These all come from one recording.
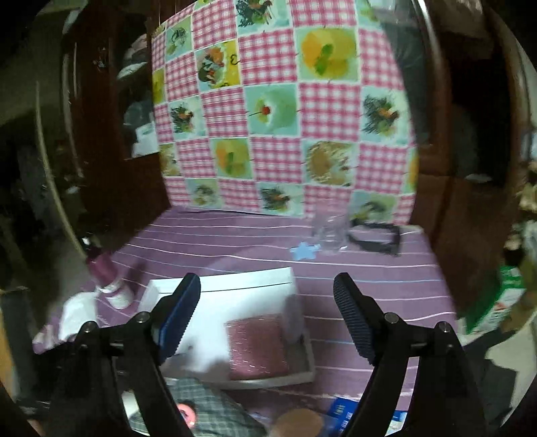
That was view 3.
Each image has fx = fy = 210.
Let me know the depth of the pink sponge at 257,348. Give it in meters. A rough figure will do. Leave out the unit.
0.24
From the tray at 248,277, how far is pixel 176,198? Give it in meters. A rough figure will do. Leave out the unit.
0.47
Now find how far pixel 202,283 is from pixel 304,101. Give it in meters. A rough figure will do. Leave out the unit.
0.40
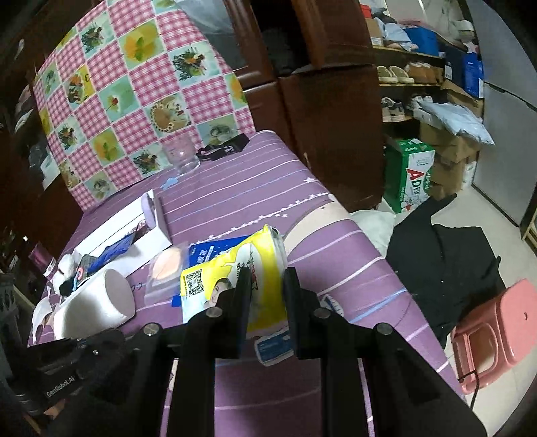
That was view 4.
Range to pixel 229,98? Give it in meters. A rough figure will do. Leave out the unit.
0.51
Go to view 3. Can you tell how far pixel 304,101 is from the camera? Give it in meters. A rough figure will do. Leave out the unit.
0.36
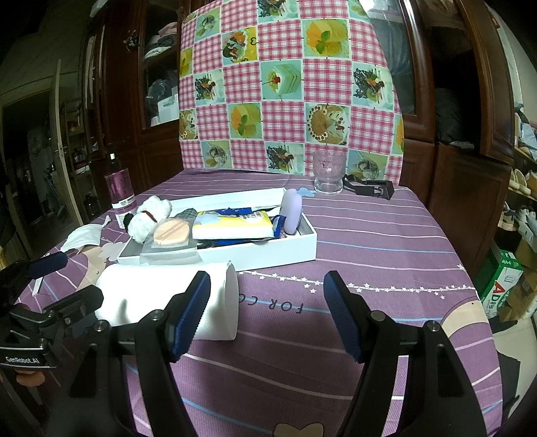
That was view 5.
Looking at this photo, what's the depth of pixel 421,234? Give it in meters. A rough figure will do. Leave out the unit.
0.29
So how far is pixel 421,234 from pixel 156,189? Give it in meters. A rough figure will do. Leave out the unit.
0.74
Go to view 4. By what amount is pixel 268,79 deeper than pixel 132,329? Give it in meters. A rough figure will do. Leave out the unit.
0.33
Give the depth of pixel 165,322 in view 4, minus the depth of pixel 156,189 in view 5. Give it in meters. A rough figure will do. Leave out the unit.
-0.43
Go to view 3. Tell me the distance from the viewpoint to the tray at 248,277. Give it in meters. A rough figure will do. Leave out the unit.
0.35
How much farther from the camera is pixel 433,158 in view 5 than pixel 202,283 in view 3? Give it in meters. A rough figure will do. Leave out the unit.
0.09
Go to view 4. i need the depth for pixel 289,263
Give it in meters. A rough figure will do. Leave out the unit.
0.21
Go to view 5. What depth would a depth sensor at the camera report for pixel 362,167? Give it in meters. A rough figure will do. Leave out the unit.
0.54
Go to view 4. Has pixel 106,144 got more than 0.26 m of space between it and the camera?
Yep.
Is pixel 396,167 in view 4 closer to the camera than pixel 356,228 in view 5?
Nope.
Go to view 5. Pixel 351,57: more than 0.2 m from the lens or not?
Yep.
